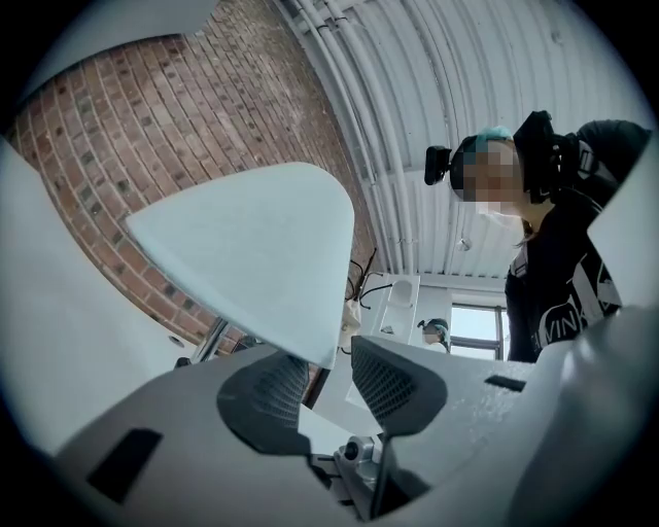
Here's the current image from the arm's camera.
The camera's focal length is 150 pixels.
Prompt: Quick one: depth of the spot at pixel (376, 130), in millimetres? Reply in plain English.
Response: The spot at pixel (376, 130) lies at roughly 1356 millimetres from the camera.

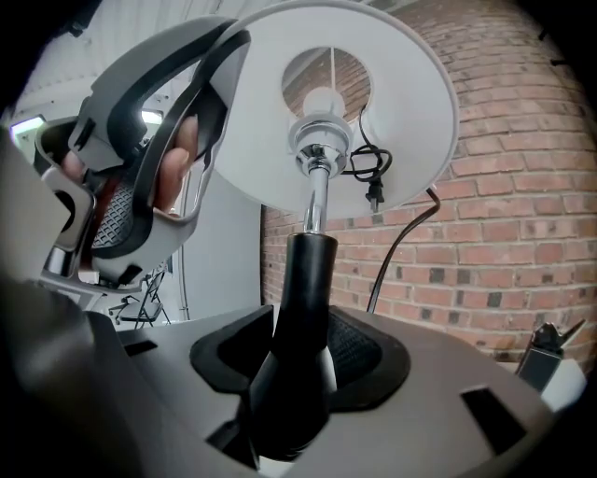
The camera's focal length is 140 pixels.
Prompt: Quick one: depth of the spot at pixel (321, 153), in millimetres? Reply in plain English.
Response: The spot at pixel (321, 153) lies at roughly 104 millimetres from the camera.

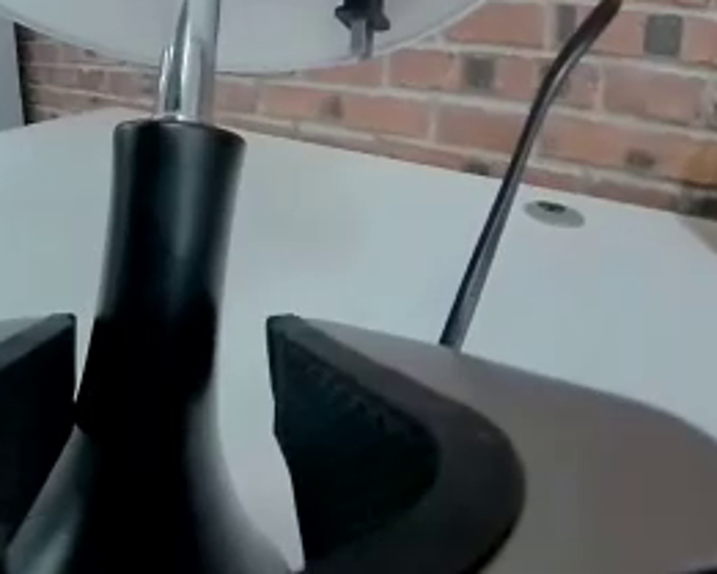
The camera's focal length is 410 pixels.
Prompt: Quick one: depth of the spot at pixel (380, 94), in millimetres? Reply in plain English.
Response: The spot at pixel (380, 94) lies at roughly 508 millimetres from the camera.

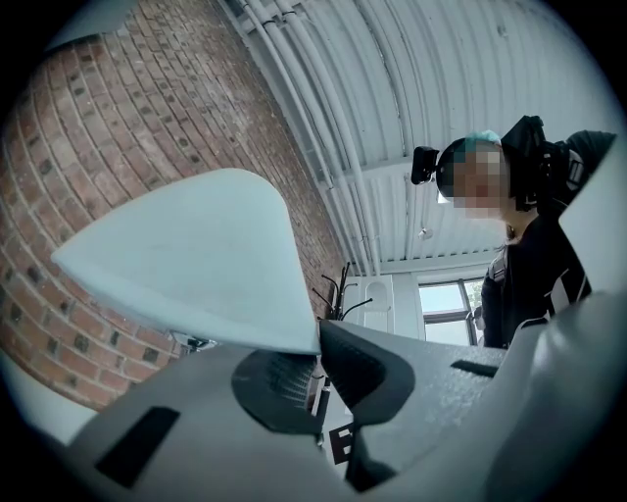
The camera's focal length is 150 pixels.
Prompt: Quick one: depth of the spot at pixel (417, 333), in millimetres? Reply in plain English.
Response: The spot at pixel (417, 333) lies at roughly 1756 millimetres from the camera.

